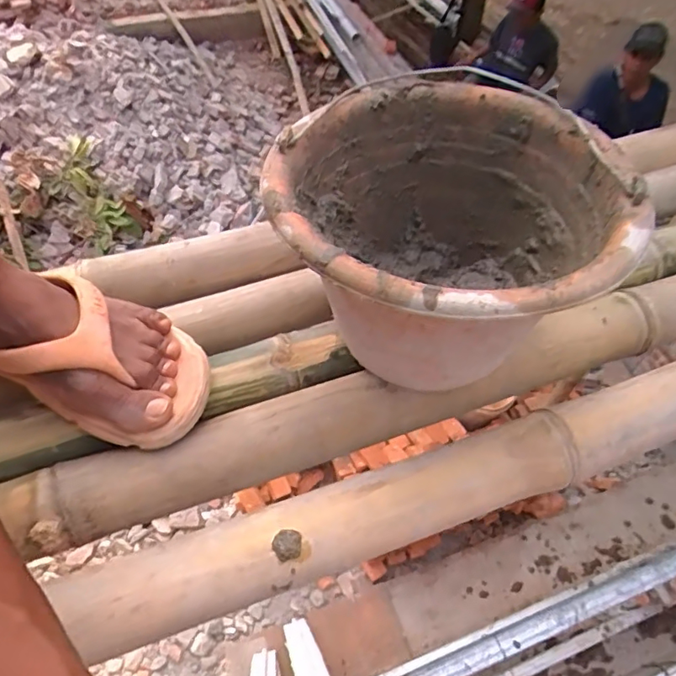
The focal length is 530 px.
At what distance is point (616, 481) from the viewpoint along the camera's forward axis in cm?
257.3

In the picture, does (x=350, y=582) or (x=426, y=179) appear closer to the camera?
(x=426, y=179)

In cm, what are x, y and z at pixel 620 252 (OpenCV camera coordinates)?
(16.5, -5.0, 30.7)

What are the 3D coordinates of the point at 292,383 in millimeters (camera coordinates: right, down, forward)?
(-40, 40, 465)

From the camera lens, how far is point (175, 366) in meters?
0.429

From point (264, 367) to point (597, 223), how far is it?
28.3 centimetres

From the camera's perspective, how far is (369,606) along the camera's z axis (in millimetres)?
2126

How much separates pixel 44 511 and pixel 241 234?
294mm

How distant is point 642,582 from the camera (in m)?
0.760

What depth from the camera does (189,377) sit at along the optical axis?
1.375 feet

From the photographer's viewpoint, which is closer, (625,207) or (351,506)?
(625,207)

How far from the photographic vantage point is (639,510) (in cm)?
242.9

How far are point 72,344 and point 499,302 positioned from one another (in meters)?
0.295

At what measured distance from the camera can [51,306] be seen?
1.286 ft

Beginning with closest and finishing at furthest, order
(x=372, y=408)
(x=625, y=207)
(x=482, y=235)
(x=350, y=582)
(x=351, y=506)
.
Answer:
(x=625, y=207)
(x=351, y=506)
(x=372, y=408)
(x=482, y=235)
(x=350, y=582)

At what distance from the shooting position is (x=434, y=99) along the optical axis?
17.09 inches

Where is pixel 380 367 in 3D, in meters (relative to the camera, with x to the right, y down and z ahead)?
(0.034, 0.023, 0.427)

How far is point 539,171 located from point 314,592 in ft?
6.909

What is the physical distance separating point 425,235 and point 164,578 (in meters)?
0.354

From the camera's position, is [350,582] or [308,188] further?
[350,582]

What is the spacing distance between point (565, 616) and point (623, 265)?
623mm

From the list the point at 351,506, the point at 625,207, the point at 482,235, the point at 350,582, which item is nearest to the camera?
the point at 625,207

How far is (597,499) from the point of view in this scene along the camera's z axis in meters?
2.531
